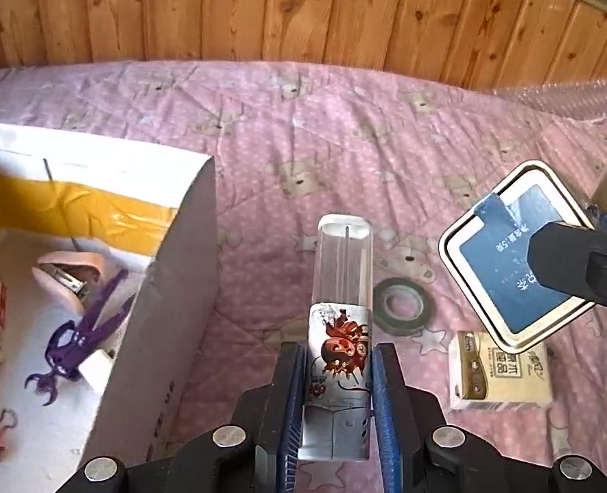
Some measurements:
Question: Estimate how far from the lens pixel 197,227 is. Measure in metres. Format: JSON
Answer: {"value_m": 0.226}

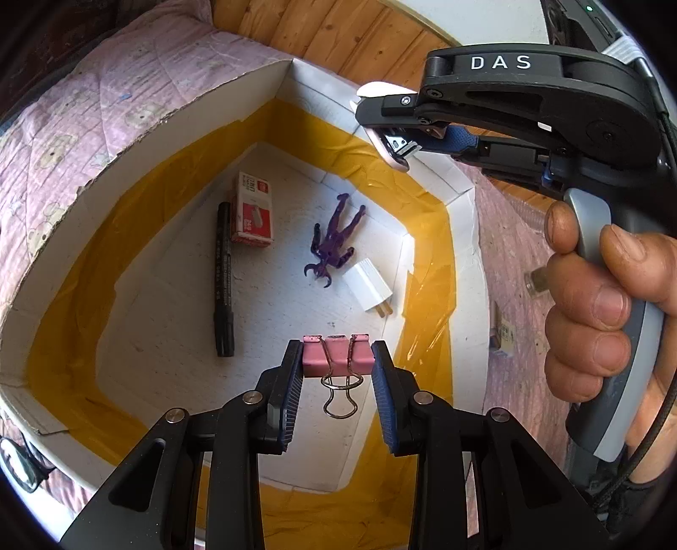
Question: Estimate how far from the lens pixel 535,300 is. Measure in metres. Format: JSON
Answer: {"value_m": 0.494}

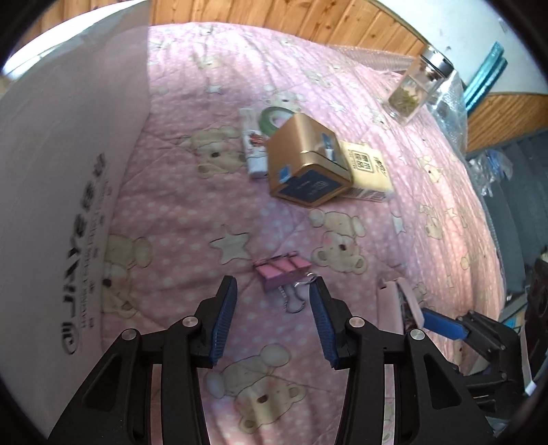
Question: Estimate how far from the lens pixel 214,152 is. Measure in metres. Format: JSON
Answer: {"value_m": 0.165}

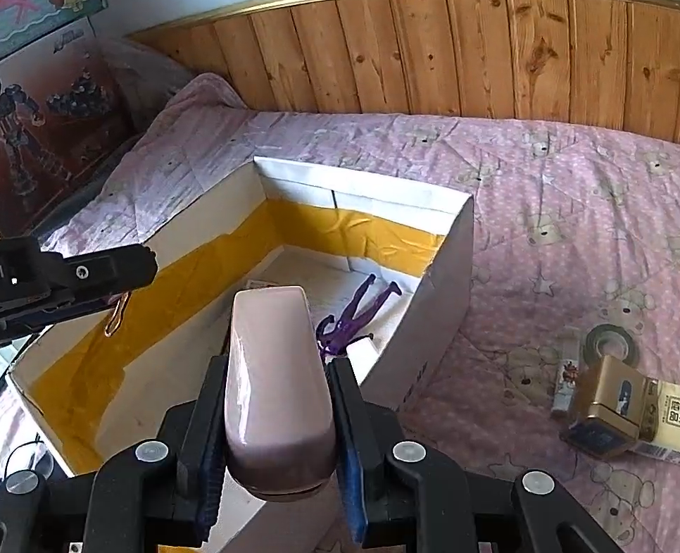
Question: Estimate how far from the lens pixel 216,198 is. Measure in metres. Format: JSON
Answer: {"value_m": 0.381}

